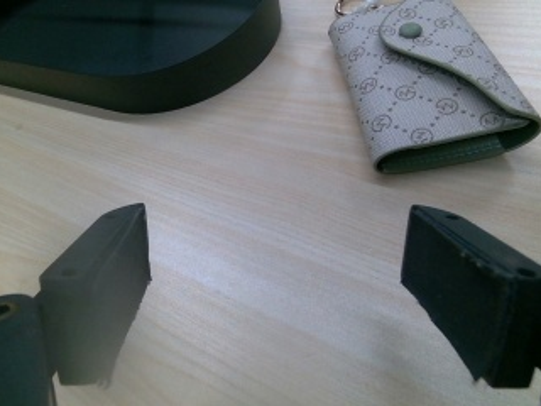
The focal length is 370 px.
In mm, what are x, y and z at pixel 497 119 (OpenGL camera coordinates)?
(91, 34, -154)

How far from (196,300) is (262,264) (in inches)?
1.24

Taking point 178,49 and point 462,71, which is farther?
point 178,49

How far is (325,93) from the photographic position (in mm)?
207

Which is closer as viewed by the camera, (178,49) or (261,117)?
(261,117)

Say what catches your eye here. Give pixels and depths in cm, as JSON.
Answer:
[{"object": "oval tray", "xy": [139, 90], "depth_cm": 20.6}, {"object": "key pouch", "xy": [440, 80], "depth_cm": 16.8}]

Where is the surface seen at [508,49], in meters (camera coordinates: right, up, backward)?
(0.125, 0.081, -0.203)

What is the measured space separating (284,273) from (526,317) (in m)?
0.095

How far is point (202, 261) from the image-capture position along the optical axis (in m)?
0.162

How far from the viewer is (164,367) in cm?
14.0

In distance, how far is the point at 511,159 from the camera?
16.6cm

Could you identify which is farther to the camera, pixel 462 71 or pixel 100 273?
pixel 462 71

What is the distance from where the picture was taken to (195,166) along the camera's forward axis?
0.193m

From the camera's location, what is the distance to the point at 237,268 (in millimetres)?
158

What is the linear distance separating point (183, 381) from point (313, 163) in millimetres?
112

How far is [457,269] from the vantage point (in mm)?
79

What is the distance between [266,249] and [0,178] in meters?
0.176

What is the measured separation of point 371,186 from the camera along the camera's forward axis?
17.0 centimetres
